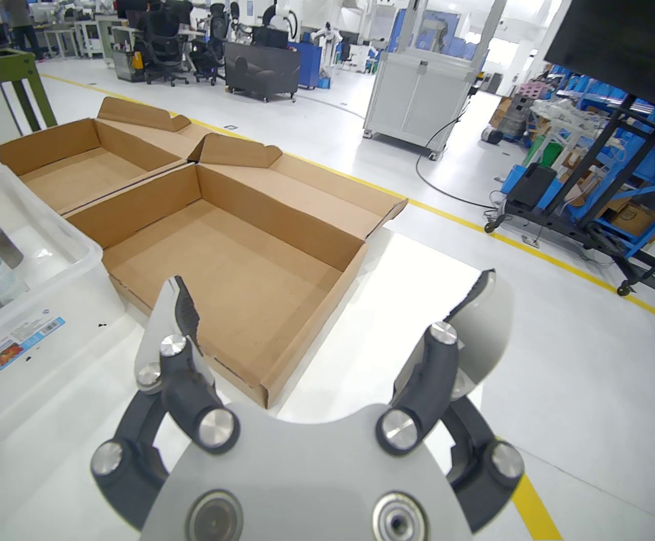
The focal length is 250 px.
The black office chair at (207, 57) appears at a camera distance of 379.0 centimetres.
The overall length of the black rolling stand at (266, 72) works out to 106.6 centimetres.
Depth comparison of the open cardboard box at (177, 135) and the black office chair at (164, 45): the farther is the black office chair.
